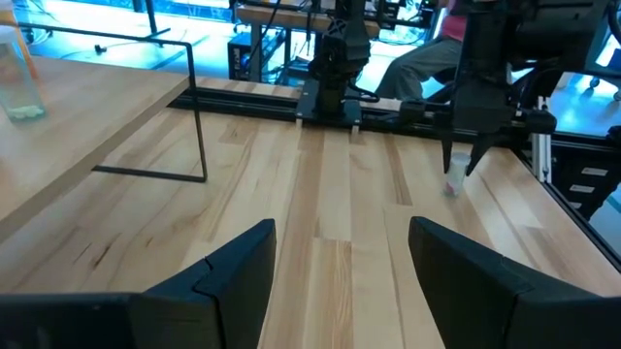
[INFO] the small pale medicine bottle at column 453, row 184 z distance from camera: 45.7 cm
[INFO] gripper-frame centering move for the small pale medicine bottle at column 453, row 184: right 19.3 cm; down 11.0 cm
